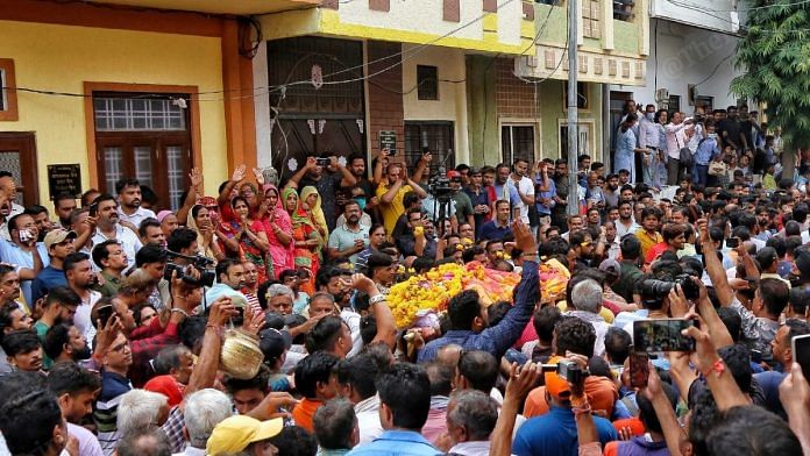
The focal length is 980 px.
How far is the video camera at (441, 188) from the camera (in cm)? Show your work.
Endpoints: (442, 171), (442, 201)
Actual span ≈ 35.0 cm
Apparent span = 201 − 171 = 30 px
Depth = focal length × actual span ÷ apparent span = 980 × 35.0 ÷ 30 = 1143.3 cm
